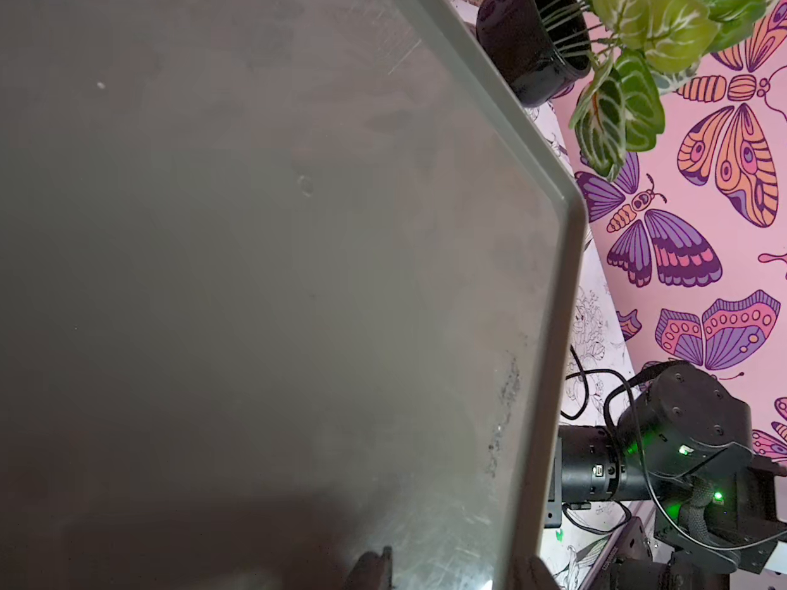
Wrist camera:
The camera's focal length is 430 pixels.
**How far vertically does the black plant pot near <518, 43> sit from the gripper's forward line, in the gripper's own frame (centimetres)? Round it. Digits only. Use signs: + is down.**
-13

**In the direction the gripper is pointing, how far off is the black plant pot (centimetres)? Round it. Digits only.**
32

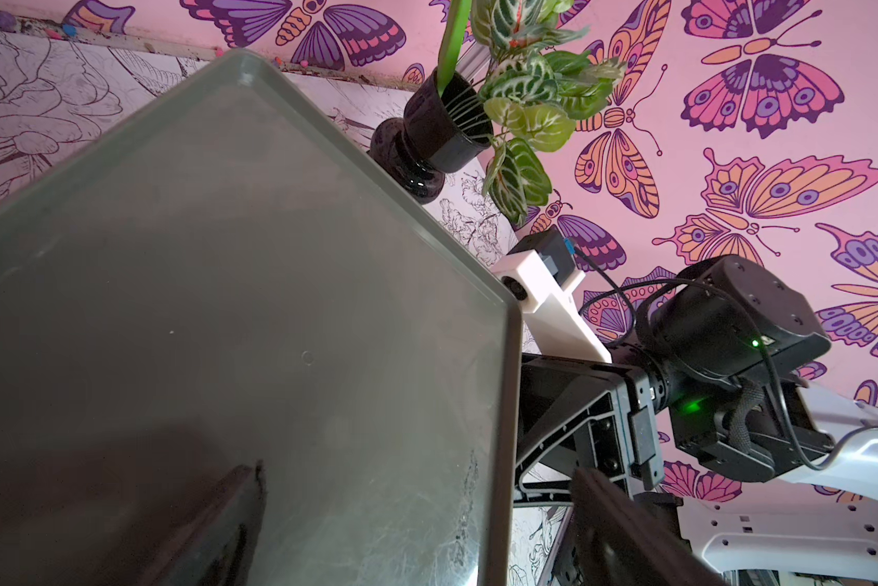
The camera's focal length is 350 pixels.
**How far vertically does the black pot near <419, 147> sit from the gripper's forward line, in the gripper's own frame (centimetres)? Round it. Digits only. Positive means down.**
-5

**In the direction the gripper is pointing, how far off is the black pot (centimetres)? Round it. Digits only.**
33

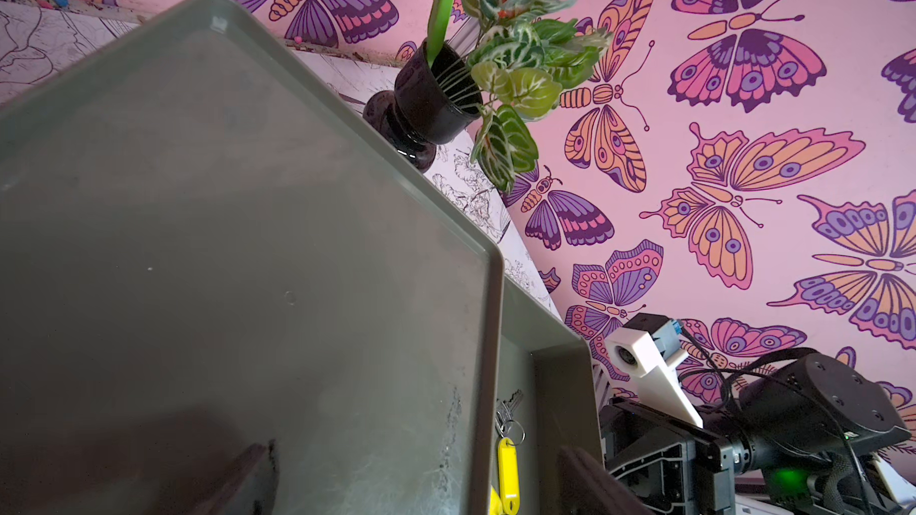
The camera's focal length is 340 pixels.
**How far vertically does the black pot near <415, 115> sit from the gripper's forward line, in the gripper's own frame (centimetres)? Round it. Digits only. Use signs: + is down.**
-7

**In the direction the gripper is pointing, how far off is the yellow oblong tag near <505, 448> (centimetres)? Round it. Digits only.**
11

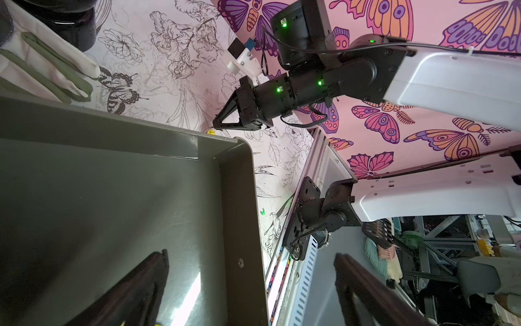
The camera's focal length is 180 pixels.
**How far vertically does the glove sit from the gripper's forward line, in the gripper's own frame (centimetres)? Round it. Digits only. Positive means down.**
-9

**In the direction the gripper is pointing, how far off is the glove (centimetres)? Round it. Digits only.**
19

